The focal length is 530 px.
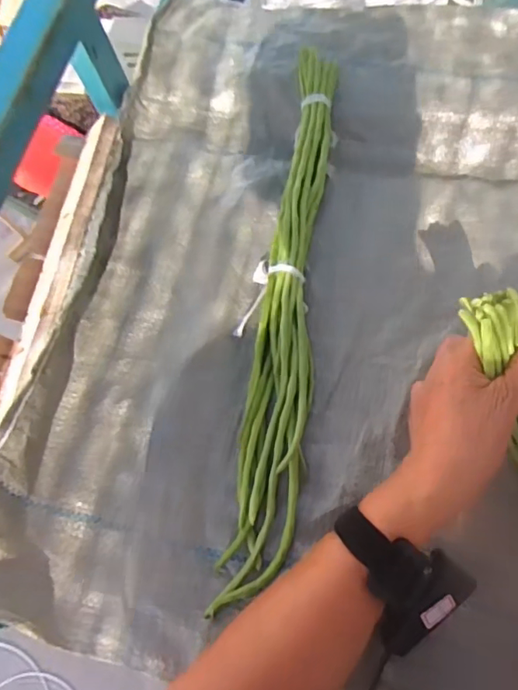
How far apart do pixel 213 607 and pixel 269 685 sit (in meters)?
0.097

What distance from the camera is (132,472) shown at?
1.388ft

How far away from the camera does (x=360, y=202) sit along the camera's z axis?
0.514 m

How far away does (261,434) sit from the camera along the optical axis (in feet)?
1.383

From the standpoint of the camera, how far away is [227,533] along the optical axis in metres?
0.402

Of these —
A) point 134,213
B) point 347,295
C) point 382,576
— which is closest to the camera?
point 382,576

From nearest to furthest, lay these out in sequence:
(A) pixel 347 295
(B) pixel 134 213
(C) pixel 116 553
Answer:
(C) pixel 116 553 → (A) pixel 347 295 → (B) pixel 134 213

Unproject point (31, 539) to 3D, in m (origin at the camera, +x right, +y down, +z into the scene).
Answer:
(-0.168, 0.146, 0.407)

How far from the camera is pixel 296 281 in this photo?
0.462 metres

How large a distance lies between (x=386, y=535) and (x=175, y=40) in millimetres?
561

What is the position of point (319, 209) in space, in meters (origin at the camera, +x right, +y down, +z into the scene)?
(0.060, -0.131, 0.515)

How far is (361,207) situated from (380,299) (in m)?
0.101

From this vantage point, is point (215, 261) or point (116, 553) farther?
point (215, 261)

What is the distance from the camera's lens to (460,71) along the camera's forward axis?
52.9 cm

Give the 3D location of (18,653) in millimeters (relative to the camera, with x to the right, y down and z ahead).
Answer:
(-512, 664, 1162)

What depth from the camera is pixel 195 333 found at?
0.469m

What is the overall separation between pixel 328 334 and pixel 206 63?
33.7cm

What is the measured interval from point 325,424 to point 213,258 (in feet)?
0.617

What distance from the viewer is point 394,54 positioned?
0.544 meters

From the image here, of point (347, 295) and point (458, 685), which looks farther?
point (347, 295)

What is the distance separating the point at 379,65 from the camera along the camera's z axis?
54.6cm

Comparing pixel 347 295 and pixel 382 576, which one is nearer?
pixel 382 576

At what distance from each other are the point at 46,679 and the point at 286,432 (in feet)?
3.580
